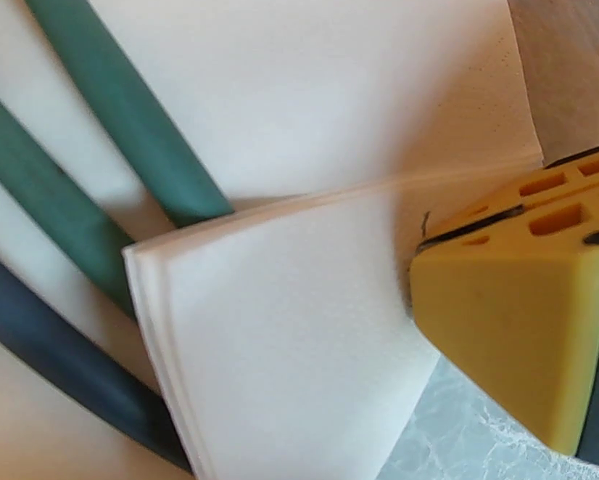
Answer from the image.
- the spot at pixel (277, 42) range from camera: 8 cm.
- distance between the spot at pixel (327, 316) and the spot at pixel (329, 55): 5 cm.
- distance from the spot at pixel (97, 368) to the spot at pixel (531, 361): 6 cm.
